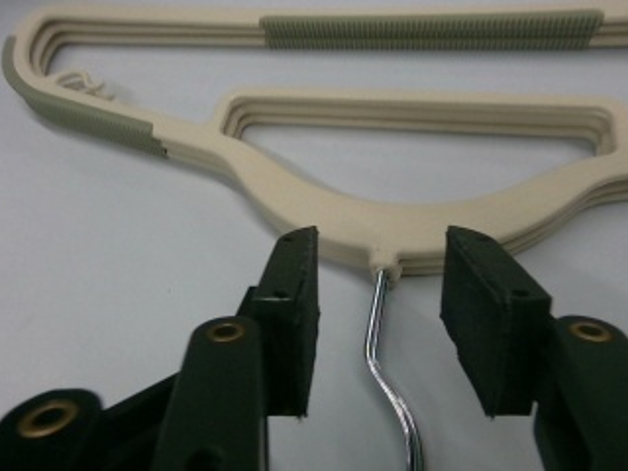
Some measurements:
### What depth would a depth sensor at the camera report for the surface at (256, 338)?
[1] 0.07m
[2] 0.15m
1

### Guess how far the surface at (560, 330) is from the lens.
[1] 0.04m
[2] 0.07m
[3] 0.12m
[4] 0.22m
2

### Report the depth value at the surface at (422, 154).
[1] 0.27m
[2] 0.17m
[3] 0.10m
[4] 0.43m
2

### The surface at (454, 275) and the surface at (452, 67): which of them is farther from the lens?
[1] the surface at (454, 275)
[2] the surface at (452, 67)
2

